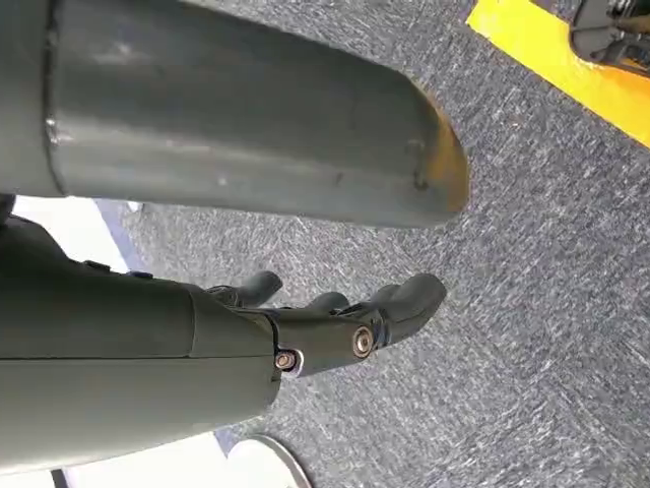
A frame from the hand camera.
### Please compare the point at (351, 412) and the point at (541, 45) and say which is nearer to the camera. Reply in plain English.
Closer: the point at (541, 45)

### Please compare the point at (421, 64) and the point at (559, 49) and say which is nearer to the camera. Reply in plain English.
Closer: the point at (559, 49)

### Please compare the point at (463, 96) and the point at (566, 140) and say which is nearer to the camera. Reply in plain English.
Closer: the point at (566, 140)

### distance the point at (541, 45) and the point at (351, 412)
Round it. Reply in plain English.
Roughly 70 cm.

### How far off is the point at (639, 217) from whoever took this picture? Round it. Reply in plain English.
It's 51 cm away.

